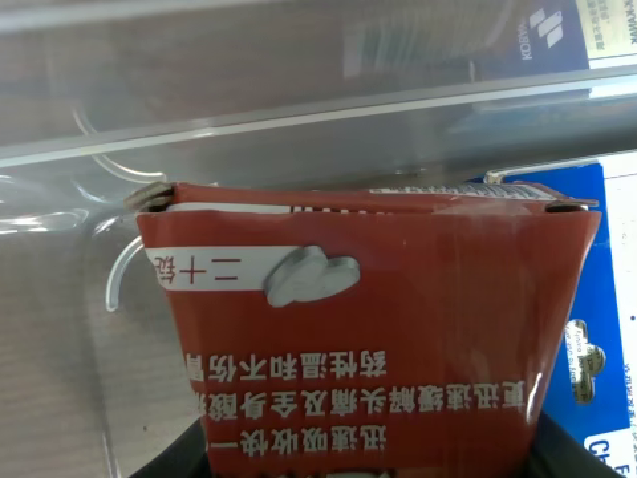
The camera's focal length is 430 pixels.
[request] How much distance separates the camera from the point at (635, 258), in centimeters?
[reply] ~10.2 centimeters
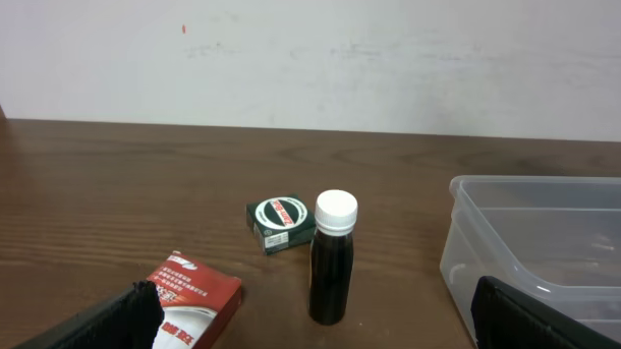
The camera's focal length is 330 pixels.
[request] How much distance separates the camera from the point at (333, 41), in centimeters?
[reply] ~54.2 centimeters
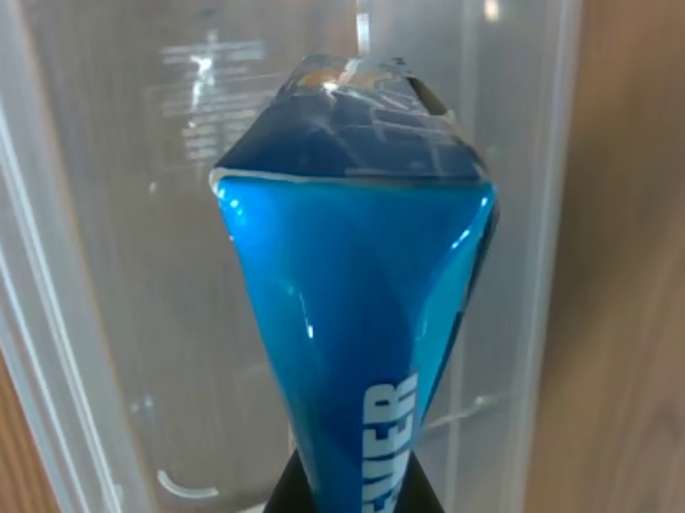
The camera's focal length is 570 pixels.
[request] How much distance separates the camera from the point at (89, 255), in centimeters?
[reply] ~21.0 centimeters
